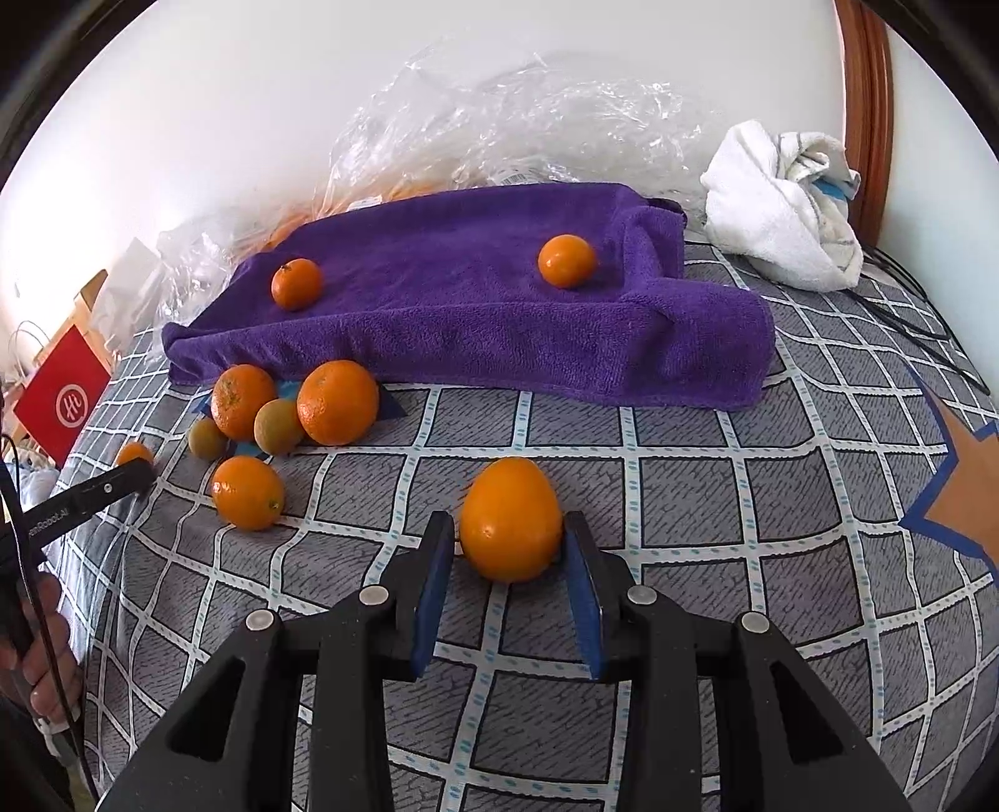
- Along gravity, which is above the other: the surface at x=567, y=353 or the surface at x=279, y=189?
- the surface at x=279, y=189
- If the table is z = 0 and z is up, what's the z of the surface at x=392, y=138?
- 0.096 metres
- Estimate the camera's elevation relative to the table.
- 0.119 metres
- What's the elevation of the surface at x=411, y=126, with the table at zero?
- 0.105 metres
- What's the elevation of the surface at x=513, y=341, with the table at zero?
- 0.023 metres
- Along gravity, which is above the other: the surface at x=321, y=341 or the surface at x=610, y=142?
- the surface at x=610, y=142
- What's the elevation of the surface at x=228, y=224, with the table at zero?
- 0.079 metres
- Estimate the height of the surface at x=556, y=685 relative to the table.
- 0.000 metres
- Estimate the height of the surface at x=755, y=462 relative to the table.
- 0.000 metres
